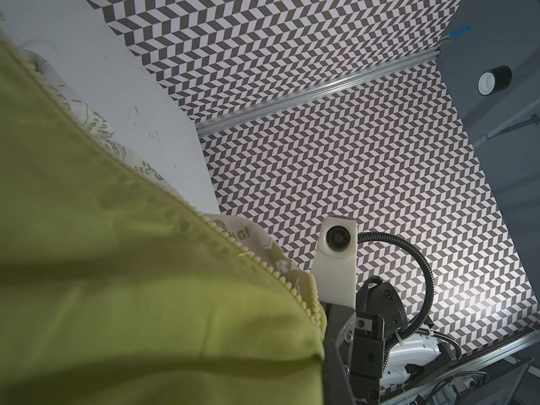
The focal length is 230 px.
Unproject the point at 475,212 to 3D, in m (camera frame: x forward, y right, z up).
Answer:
(0.692, 0.738, -0.027)

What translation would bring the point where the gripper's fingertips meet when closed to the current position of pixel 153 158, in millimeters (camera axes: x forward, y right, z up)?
(404, -232, 133)

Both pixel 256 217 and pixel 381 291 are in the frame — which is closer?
pixel 381 291

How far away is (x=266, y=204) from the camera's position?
31.62 inches

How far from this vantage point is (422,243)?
0.700 meters

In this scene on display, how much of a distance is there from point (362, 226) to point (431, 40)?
2.261ft

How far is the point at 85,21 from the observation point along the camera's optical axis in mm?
455

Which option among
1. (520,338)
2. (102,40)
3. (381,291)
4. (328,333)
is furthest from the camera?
(520,338)

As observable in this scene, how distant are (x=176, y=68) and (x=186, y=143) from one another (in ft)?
0.551

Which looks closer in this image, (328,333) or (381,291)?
(328,333)

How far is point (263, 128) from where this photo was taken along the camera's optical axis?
33.53 inches

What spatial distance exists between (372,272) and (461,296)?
0.318 m

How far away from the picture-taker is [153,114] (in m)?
0.559

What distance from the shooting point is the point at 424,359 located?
1.318 ft

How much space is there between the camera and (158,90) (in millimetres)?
630

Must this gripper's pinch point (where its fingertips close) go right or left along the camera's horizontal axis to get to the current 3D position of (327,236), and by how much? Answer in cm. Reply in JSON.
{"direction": "right", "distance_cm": 3.5}

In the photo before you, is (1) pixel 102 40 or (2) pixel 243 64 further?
(2) pixel 243 64

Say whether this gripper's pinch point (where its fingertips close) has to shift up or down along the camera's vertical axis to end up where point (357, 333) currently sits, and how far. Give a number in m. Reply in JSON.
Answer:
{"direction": "down", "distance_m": 0.049}

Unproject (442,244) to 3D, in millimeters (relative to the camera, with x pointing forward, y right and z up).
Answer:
(689, 606, -135)

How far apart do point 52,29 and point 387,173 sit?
0.807m

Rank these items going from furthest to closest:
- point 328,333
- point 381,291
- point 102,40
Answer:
point 102,40
point 381,291
point 328,333

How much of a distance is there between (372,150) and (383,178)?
0.101 m

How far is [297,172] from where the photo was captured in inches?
31.78

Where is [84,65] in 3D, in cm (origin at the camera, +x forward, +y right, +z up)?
(41.0, -26.2, 18.4)

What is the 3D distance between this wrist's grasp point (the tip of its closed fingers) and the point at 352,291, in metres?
0.123

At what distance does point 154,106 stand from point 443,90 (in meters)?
0.953

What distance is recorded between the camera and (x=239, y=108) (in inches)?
32.93
